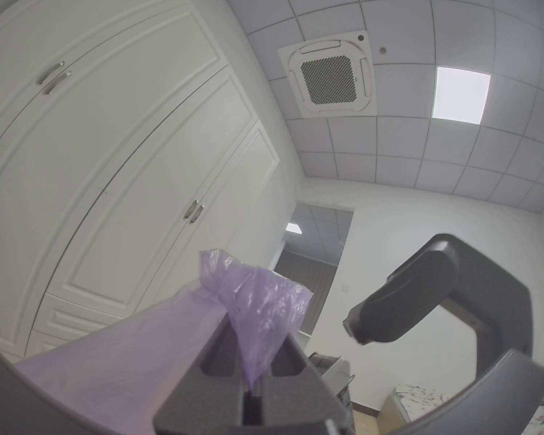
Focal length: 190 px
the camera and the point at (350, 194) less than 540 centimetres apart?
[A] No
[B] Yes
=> B
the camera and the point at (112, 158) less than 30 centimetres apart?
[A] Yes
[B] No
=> B
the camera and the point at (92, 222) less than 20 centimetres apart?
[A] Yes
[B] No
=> B
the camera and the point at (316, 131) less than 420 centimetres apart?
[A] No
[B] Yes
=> B
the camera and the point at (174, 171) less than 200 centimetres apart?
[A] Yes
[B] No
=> A
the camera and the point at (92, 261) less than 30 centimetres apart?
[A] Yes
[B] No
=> B
